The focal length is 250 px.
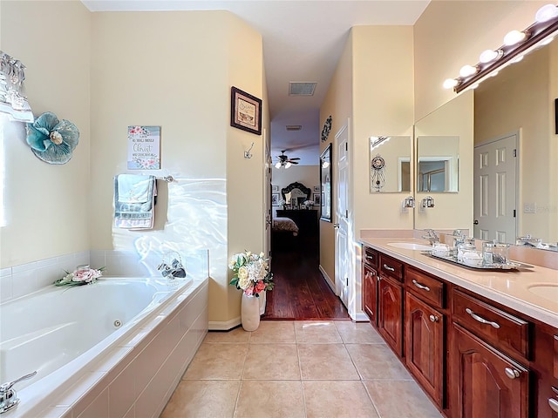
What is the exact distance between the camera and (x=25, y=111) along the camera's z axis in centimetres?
161

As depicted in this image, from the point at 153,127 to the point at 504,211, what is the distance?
8.97 feet

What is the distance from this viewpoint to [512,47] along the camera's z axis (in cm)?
146

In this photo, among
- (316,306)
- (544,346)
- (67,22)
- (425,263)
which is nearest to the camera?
(544,346)

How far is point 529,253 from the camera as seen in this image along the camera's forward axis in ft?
4.47

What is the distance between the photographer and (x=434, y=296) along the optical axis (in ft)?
4.23

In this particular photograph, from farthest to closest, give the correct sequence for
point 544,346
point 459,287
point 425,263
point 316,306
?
1. point 316,306
2. point 425,263
3. point 459,287
4. point 544,346

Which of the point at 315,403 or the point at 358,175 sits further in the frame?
the point at 358,175

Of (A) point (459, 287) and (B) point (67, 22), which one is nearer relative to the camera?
(A) point (459, 287)

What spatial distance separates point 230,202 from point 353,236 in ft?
4.12

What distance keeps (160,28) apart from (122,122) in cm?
94

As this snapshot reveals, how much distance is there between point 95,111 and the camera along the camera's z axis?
2.28 m

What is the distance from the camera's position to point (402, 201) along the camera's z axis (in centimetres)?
246

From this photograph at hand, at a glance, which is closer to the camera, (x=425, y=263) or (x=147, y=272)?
(x=425, y=263)

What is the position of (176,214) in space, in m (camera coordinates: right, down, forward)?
(-0.95, 0.05, 2.31)

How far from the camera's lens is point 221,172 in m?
2.29

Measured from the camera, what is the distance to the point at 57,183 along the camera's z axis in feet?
6.48

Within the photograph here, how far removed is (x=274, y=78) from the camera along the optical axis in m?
3.48

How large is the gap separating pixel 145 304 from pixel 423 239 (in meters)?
2.45

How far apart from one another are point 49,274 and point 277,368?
1858 mm

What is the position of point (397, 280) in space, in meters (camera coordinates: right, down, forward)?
(0.81, 0.49, 1.71)

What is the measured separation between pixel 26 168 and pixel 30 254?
61cm

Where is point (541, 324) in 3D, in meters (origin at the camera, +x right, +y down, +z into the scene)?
(0.81, 0.35, 0.77)
